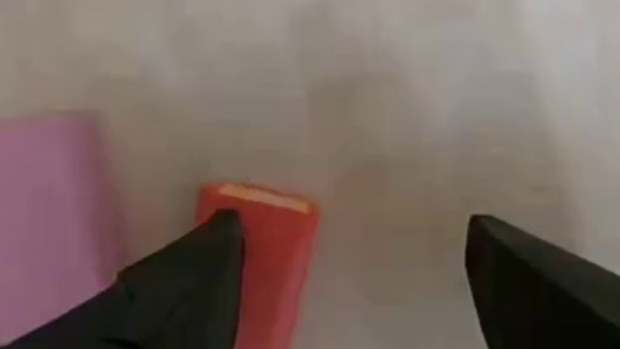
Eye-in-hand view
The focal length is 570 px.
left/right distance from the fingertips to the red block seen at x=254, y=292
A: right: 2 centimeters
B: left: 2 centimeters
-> B
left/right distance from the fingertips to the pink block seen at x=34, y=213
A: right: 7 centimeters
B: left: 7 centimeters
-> B
